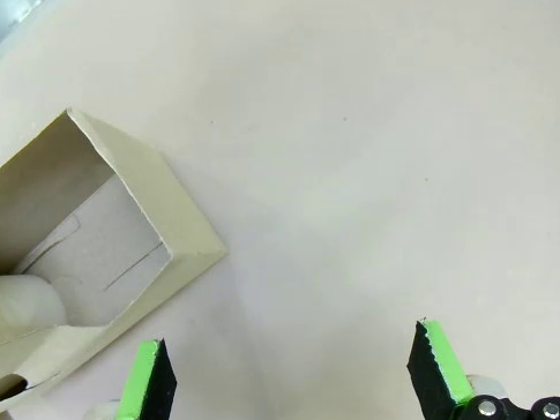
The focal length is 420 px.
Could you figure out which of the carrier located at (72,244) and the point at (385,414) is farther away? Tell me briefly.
The farther one is the carrier located at (72,244).
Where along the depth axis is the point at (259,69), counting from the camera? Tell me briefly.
256 mm from the camera.
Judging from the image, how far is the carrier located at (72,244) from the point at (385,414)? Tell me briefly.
It's about 229 mm.
